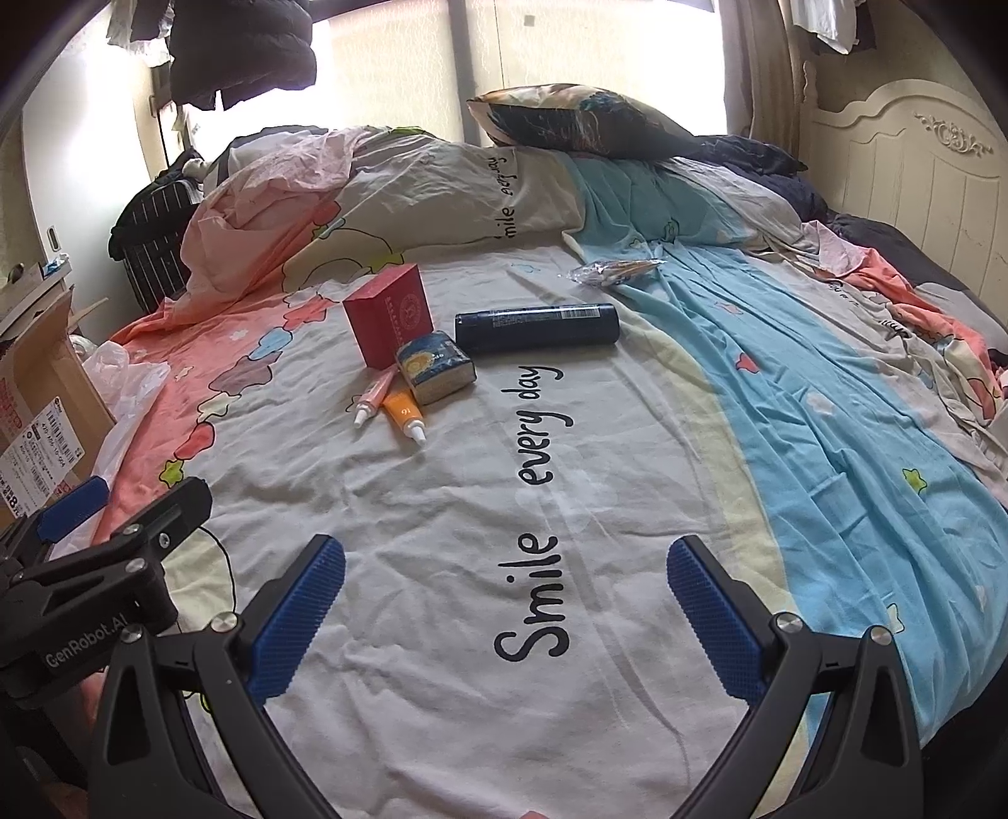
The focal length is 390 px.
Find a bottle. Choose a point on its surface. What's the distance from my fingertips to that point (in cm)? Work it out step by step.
Where the fingertips would meet: pixel (508, 537), depth ≈ 12.9 cm
Bottle: pixel (568, 325), depth ≈ 29.6 cm
Forward = object depth − fingertip depth = 29.6 − 12.9 = 16.7 cm
Right of the fingertips ≈ 4.9 cm
Down from the fingertips ≈ -12.0 cm
Straight-line distance = √(forward² + right² + down²) = √(16.7² + 4.9² + (-12.0)²) = 21.1 cm
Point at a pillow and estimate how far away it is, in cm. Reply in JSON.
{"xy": [558, 118], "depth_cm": 47.3}
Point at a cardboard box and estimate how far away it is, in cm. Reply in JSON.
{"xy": [386, 311], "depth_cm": 29.0}
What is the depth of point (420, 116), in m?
0.991
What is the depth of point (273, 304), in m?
0.463
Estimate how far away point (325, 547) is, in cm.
10.0
